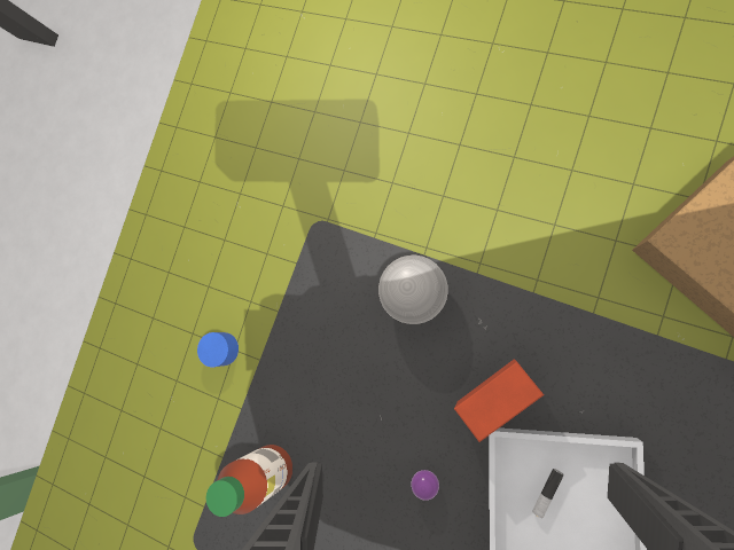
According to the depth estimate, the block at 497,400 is 426 millimeters from the camera.
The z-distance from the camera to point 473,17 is 529 millimeters.
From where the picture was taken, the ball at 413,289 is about 441 millimeters away.
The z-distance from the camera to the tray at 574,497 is 447 millimeters.
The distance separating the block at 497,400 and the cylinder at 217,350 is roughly 296 millimeters.
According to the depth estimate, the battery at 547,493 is 443 millimeters from the camera.
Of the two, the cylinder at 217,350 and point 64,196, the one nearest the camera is the cylinder at 217,350.
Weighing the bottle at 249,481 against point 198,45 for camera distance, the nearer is the bottle at 249,481.
